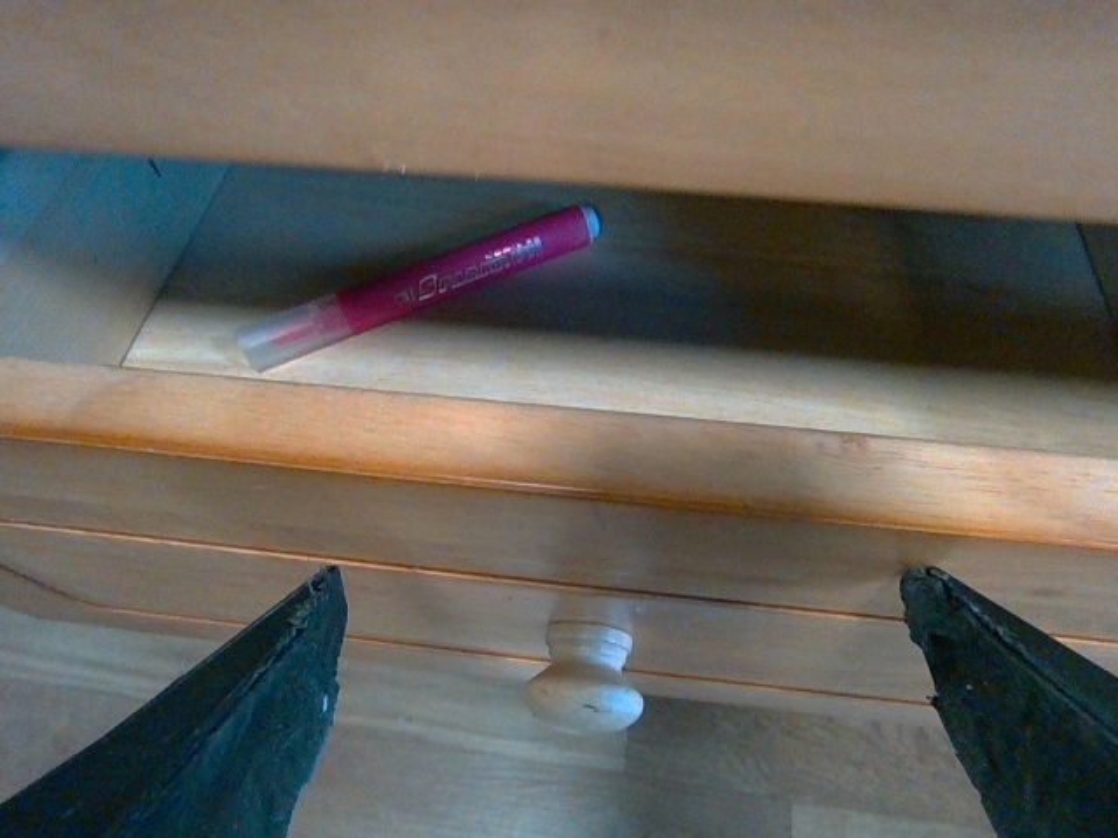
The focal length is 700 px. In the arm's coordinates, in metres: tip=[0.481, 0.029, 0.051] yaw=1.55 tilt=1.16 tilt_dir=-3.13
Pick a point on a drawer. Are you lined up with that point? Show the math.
Drawer: pixel (559, 456)
Spot straight below the gripper: (614, 583)
Gap right in the image ≈ -0.007 m
Gap up in the image ≈ 0.009 m
Image right, in the arm's axes = (cos(yaw), sin(yaw)) = (cos(1.55), sin(1.55)) = (0.021, 1.000)
Image up, in the arm's axes = (-sin(yaw), cos(yaw)) = (-1.000, 0.021)
Move = gap right × image right + gap up × image up = -0.007 × (0.021, 1.000) + 0.009 × (-1.000, 0.021) = (-0.009, -0.007) m
Target = tip + move = (0.481, 0.029) + (-0.009, -0.007) = (0.472, 0.022) m
Distance to move = √((-0.009)² + (-0.007)²) = 0.011 m
Lined up (within 0.02 m)? 0.011 < 0.02, so yes
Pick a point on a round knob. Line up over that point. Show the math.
Round knob: pixel (587, 673)
Spot straight below the gripper: (614, 583)
Gap right in the image ≈ -0.004 m
Gap up in the image ≈ -0.002 m
Image right, in the arm's axes = (cos(yaw), sin(yaw)) = (cos(1.55), sin(1.55)) = (0.021, 1.000)
Image up, in the arm's axes = (-sin(yaw), cos(yaw)) = (-1.000, 0.021)
Move = gap right × image right + gap up × image up = -0.004 × (0.021, 1.000) + (-0.002) × (-1.000, 0.021) = (0.002, -0.004) m
Target = tip + move = (0.481, 0.029) + (0.002, -0.004) = (0.483, 0.025) m
Distance to move = √(0.002² + (-0.004)²) = 0.004 m
Lined up before the move (within 0.02 m)? 0.004 < 0.02, so yes
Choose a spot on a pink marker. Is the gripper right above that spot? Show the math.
Pink marker: pixel (418, 287)
Spot straight below the gripper: (614, 583)
Gap right in the image ≈ -0.060 m
Gap up in the image ≈ 0.133 m
Image right, in the arm's axes = (cos(yaw), sin(yaw)) = (cos(1.55), sin(1.55)) = (0.021, 1.000)
Image up, in the arm's axes = (-sin(yaw), cos(yaw)) = (-1.000, 0.021)
Move = gap right × image right + gap up × image up = -0.060 × (0.021, 1.000) + 0.133 × (-1.000, 0.021) = (-0.134, -0.057) m
Target = tip + move = (0.481, 0.029) + (-0.134, -0.057) = (0.347, -0.028) m
Distance to move = √((-0.134)² + (-0.057)²) = 0.146 m
Lined up (within 0.02 m)? 0.146 ≥ 0.02, so no
